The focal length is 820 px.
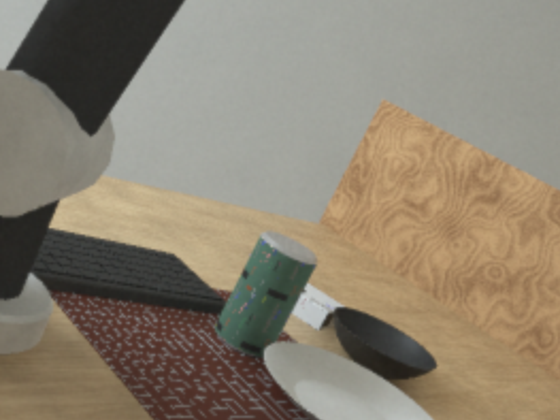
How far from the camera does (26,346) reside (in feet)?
2.069

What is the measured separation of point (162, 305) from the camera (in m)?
0.869

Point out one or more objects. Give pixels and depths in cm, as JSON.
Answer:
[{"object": "can", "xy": [265, 295], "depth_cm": 83.3}, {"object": "bowl", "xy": [384, 342], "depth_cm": 107.9}, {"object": "plate", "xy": [354, 404], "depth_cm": 85.6}]

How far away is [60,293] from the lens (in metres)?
0.779

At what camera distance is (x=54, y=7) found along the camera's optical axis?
0.578 metres

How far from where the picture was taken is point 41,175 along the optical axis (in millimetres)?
570

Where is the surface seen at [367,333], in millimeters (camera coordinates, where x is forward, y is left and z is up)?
(1079, -116, -165)

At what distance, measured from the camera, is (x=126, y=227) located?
108.5 cm

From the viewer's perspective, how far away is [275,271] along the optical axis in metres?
0.828

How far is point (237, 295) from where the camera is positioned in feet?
2.786
